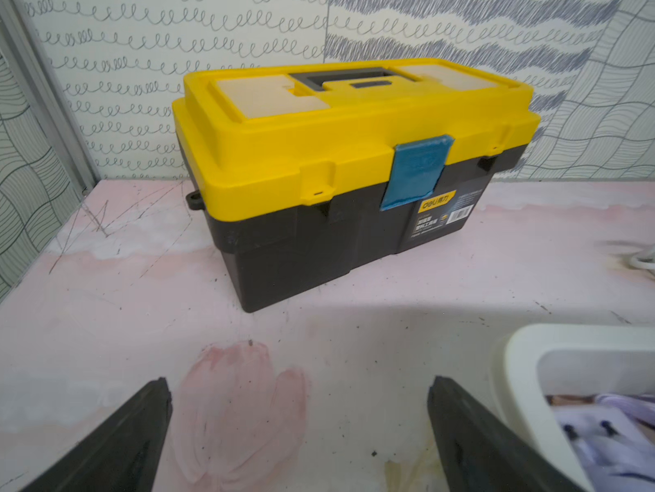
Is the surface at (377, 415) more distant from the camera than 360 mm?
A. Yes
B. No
B
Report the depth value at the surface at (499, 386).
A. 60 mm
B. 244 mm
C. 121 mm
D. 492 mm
C
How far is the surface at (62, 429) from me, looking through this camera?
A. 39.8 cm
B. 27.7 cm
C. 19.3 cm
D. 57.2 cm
C
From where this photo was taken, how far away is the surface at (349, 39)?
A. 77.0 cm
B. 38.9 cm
B
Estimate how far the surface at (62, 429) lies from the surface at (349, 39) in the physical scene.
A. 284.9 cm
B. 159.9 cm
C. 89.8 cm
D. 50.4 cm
D
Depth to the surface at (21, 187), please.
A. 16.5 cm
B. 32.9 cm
B
